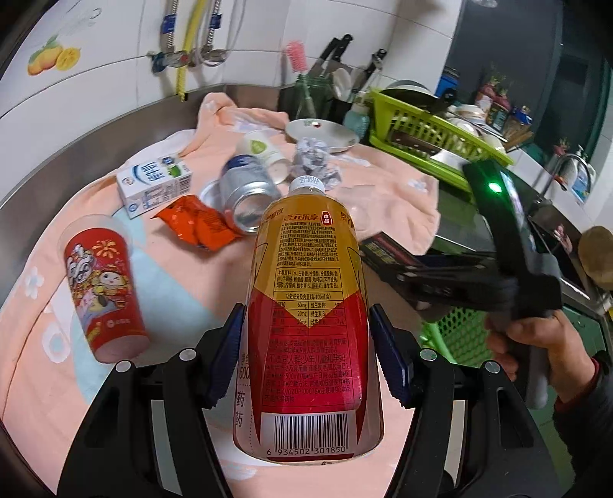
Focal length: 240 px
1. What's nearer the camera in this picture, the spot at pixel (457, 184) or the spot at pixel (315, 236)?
The spot at pixel (315, 236).
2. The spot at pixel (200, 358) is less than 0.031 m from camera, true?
No.
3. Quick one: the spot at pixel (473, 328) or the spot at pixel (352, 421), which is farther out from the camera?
The spot at pixel (473, 328).
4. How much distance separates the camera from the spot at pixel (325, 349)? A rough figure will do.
0.09 m.
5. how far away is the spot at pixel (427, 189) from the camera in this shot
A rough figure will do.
0.46 m.
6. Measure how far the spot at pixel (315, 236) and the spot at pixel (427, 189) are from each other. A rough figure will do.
0.44 m.
